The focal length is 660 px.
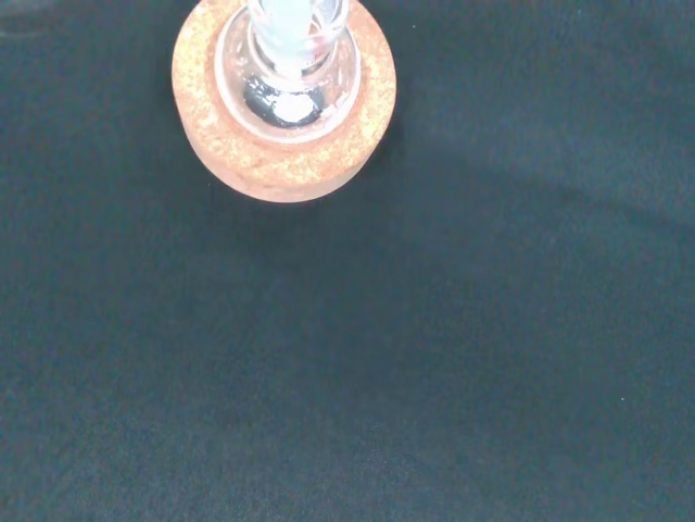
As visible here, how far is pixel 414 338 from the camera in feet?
0.84

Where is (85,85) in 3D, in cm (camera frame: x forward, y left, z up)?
(24.9, 9.8, 6.6)

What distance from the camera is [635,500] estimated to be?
0.865ft

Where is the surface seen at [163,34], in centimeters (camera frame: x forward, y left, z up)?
(25.6, 7.2, 8.7)

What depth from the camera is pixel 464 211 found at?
0.27m

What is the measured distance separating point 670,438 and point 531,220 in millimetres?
104

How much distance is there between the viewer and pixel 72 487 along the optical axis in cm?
23.1

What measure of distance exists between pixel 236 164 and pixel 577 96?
150 millimetres

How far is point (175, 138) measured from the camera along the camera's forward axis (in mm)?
252

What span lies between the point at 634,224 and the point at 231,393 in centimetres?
17.7

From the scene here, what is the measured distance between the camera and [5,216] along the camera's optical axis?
238mm

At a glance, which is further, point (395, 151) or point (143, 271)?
point (395, 151)

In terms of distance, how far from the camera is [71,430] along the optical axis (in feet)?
0.77

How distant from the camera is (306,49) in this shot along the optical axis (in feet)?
0.65

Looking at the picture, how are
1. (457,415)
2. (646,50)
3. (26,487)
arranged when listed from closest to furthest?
1. (26,487)
2. (457,415)
3. (646,50)

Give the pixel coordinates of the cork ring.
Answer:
[217,140]

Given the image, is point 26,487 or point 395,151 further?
point 395,151

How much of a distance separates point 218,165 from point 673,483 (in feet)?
0.71
